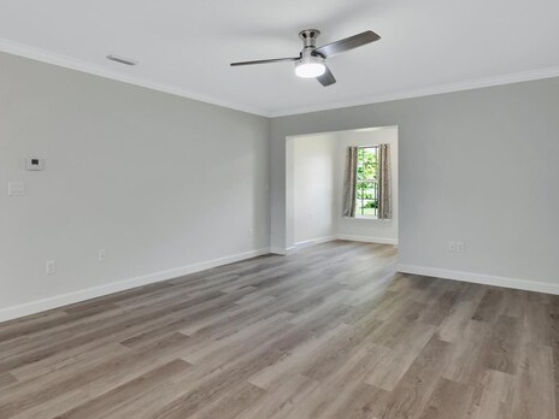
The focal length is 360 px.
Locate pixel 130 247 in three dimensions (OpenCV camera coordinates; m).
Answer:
(-1.78, 0.45, 4.22)

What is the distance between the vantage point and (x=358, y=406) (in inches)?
80.8

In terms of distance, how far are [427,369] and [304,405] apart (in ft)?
3.14

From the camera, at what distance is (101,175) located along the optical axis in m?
3.89

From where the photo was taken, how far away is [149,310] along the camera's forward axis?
352cm

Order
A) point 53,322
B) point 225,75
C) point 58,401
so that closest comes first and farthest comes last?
point 58,401, point 53,322, point 225,75

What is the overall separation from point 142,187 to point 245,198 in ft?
6.46

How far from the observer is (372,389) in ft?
7.30

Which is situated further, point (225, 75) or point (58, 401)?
point (225, 75)

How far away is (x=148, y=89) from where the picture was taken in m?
4.36

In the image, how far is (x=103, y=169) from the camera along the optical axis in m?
3.91

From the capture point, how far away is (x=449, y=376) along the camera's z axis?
94.7 inches

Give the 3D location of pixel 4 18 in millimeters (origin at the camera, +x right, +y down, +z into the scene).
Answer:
(-2149, -1488, 2674)

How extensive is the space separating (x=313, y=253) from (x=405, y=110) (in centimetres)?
291

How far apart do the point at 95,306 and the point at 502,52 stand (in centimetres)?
476

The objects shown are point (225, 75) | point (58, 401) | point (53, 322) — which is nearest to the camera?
point (58, 401)

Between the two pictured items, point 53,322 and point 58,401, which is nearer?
point 58,401

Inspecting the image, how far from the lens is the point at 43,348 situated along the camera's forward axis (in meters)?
2.65

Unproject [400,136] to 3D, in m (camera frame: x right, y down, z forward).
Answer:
(1.70, -1.03, 5.21)

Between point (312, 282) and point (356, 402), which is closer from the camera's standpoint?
point (356, 402)

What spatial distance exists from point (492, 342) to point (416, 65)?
2.80 meters

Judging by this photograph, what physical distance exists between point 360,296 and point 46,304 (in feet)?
10.7

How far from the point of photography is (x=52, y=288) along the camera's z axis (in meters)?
3.50
